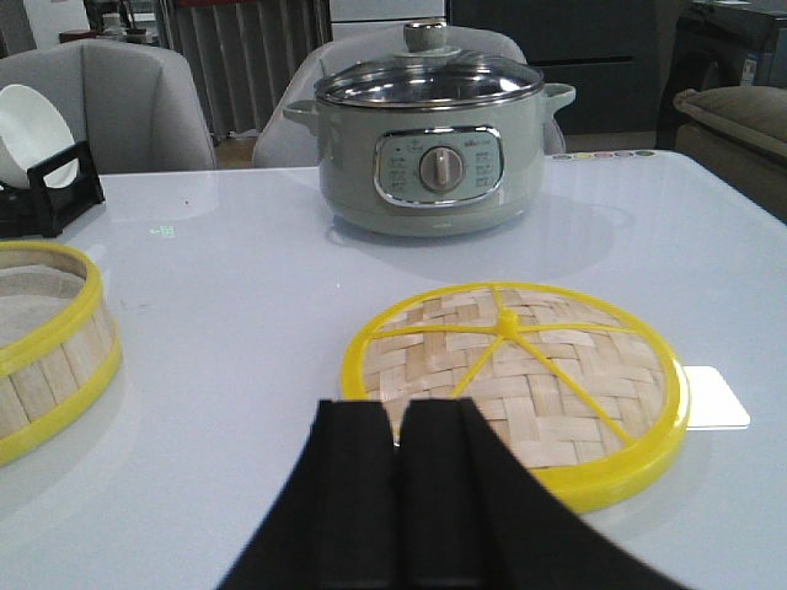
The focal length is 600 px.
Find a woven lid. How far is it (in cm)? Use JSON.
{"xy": [578, 386], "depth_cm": 35.2}
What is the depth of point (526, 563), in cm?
6.8
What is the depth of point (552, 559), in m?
0.07
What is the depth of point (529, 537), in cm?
7.3
